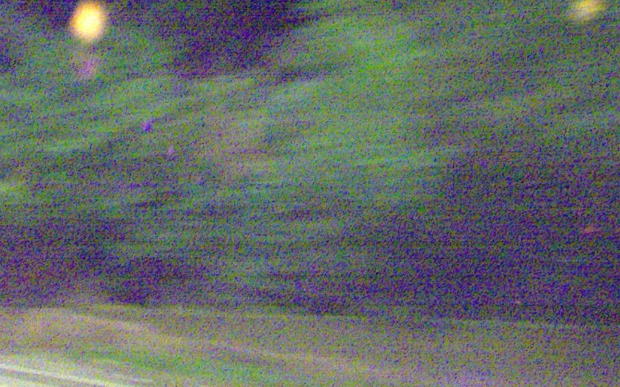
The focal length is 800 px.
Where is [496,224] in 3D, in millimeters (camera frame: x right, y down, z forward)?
(1605, 268, 7057)

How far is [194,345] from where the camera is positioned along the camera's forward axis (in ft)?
26.5

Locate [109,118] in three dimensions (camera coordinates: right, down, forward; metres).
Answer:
(-2.51, -0.91, 9.80)

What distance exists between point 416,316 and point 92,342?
397cm

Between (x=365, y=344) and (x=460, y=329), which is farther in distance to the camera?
(x=365, y=344)

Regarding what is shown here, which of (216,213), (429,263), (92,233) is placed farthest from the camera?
(92,233)

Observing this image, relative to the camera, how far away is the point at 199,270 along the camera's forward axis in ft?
34.6

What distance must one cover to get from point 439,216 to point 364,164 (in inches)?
39.3

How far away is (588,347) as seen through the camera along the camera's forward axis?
18.6 feet

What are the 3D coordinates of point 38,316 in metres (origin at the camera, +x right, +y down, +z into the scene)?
(-3.47, 1.53, 9.88)

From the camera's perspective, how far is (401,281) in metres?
7.81

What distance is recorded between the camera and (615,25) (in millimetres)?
6078

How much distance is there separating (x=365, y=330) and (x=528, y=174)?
6.12 feet

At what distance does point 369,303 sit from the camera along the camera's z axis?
796cm

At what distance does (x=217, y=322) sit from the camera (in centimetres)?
793

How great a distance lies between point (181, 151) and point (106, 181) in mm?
1118

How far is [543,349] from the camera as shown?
592cm

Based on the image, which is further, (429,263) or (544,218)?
(544,218)

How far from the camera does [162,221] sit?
9.64 metres

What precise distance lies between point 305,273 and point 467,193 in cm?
170

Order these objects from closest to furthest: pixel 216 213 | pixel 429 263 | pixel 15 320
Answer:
pixel 429 263 < pixel 216 213 < pixel 15 320

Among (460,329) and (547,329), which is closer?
(547,329)

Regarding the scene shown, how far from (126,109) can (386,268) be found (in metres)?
3.76
